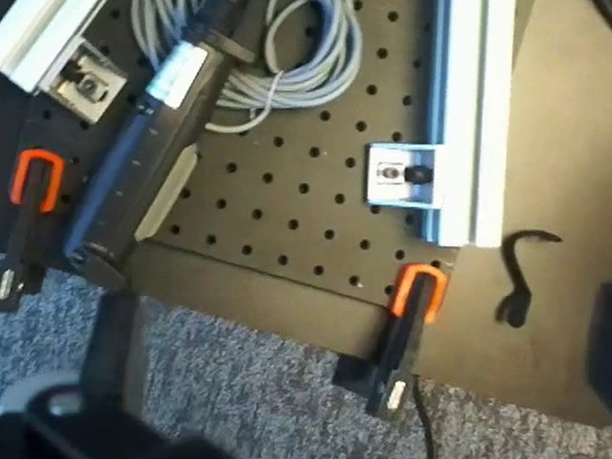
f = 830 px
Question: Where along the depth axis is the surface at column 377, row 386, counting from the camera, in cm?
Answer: About 55.2 centimeters.

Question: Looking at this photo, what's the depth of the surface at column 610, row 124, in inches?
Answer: About 23.7 inches.

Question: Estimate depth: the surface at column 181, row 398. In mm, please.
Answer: About 1340 millimeters.

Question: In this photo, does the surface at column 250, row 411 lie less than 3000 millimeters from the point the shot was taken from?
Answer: Yes.

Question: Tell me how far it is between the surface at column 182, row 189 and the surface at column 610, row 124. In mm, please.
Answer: About 301 millimeters.

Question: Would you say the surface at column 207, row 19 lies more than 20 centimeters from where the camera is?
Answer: Yes.

